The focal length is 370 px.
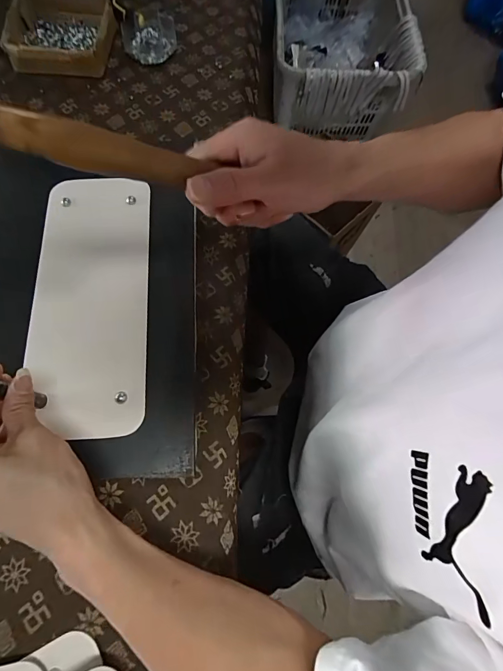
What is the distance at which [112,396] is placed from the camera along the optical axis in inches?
13.70

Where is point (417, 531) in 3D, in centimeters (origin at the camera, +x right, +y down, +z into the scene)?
(8.7, 10.5, 22.0)

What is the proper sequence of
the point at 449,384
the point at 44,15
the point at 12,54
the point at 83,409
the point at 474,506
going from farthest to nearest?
the point at 44,15 → the point at 12,54 → the point at 83,409 → the point at 449,384 → the point at 474,506

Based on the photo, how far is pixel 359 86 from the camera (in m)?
1.15

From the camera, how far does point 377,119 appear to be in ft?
4.34

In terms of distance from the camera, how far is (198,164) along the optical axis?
0.25 m

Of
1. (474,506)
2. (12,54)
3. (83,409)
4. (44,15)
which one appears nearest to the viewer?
(474,506)

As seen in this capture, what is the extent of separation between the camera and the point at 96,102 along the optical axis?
0.47 meters

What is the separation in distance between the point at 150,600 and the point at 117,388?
0.18 metres

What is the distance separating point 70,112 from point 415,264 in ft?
3.85

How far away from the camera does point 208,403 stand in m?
0.37

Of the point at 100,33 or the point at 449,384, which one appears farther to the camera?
the point at 100,33

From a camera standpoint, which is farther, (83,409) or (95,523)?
(83,409)

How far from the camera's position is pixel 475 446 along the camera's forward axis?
0.639 feet

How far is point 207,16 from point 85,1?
18.0 centimetres

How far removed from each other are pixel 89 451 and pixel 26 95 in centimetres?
47.6

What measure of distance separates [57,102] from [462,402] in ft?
1.92

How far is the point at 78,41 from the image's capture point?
1.603ft

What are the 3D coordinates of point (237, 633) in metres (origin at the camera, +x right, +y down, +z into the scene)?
(-0.012, 0.182, 0.240)

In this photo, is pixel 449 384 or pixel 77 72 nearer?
pixel 449 384

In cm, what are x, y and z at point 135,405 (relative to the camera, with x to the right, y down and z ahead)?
(-11.3, 6.6, 34.6)

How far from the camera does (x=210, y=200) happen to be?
0.812 ft

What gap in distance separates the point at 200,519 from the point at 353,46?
174.5 cm
